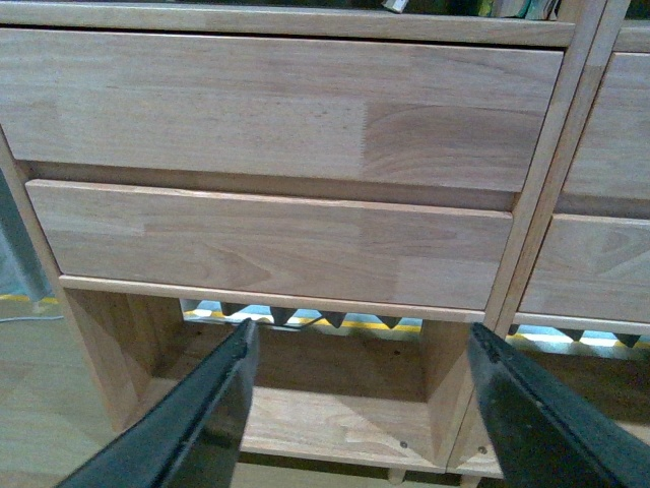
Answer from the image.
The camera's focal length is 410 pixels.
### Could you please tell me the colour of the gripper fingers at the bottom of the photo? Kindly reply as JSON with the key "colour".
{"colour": "black"}

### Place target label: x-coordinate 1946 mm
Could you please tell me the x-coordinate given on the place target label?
1946 mm

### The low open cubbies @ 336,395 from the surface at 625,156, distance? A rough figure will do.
62 centimetres

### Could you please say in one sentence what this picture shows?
A wooden unit with wide drawer-like panels and open compartments beneath them, seen past two dark, blurry gripper fingers.

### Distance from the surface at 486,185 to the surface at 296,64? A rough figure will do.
22 centimetres

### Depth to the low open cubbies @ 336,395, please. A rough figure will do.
80 centimetres

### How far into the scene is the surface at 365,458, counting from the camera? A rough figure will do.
69 centimetres

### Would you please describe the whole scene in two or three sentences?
A light wooden storage unit fills most of the view, with two wide plain panels stacked above an open compartment and a similar section continuing on the right. Through the gap at the back of the lower compartment, a yellow stripe and some dark pointed shapes can be seen. Two dark, out-of-focus gripper fingers reach in from the bottom of the photo.

